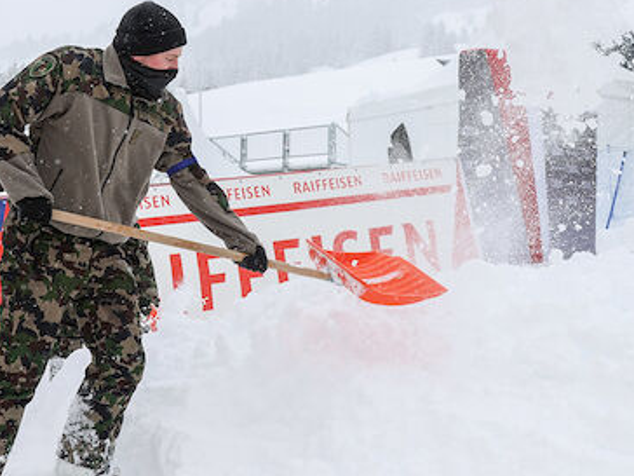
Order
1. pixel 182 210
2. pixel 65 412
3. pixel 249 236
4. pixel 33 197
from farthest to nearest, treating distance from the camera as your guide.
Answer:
pixel 182 210, pixel 65 412, pixel 249 236, pixel 33 197

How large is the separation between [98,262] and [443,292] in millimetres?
1533

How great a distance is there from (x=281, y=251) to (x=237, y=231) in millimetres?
2960

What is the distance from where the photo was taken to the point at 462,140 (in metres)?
6.65

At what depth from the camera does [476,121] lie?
666 cm

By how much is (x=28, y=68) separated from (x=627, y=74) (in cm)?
847

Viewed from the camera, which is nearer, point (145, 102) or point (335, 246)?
point (145, 102)

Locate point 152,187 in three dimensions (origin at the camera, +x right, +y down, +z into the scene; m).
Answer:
(-1.25, -0.38, 5.58)

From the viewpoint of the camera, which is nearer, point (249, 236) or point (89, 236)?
point (89, 236)

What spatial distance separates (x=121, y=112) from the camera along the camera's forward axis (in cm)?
252

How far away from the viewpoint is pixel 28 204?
7.32 feet

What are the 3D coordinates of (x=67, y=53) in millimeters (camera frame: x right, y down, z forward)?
(-841, -622, 2489)

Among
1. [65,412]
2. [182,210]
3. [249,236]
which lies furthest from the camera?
[182,210]

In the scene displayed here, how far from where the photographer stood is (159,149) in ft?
8.78

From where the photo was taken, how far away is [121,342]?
8.35ft

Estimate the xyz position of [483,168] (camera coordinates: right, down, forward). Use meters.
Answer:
(1.55, -0.65, 6.61)

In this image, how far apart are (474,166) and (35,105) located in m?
4.86

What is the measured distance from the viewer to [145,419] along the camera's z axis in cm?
320

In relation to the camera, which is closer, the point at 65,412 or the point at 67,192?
the point at 67,192

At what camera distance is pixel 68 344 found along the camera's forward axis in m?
2.91

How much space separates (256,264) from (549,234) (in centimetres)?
436

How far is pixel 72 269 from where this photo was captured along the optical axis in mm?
2451

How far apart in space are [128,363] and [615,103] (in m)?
8.22
